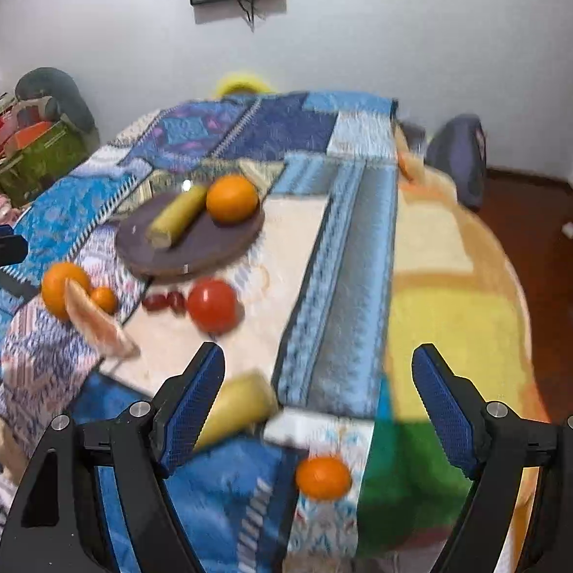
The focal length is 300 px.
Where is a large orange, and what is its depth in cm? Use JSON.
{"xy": [231, 197], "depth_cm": 33.0}
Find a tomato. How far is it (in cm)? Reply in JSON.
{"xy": [212, 303], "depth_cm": 24.3}
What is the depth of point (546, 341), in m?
0.854
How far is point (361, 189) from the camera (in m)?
0.398
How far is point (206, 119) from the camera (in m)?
0.577
